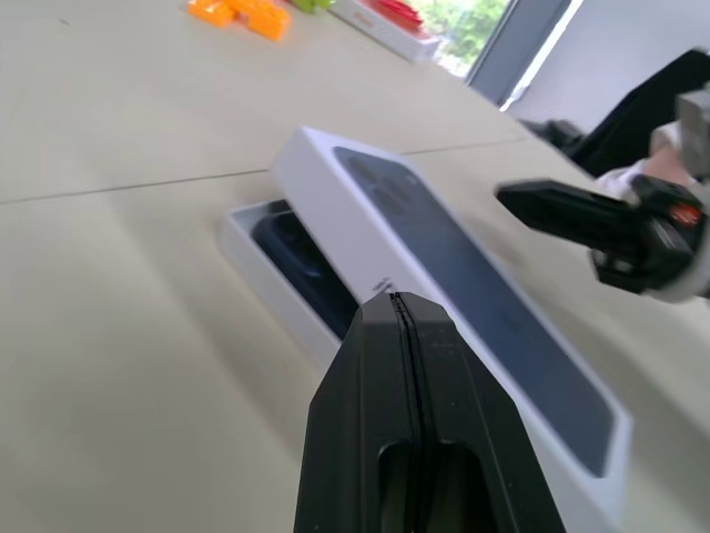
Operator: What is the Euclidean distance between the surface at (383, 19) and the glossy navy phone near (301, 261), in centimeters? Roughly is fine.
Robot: approximately 48 cm
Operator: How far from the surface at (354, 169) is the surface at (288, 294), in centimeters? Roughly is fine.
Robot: approximately 6 cm
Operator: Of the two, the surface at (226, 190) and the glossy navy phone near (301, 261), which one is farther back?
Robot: the surface at (226, 190)
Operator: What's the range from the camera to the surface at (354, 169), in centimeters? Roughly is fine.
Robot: approximately 17 cm
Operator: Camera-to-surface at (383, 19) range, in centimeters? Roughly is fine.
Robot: approximately 54 cm
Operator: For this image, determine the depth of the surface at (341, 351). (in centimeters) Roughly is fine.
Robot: approximately 7 cm
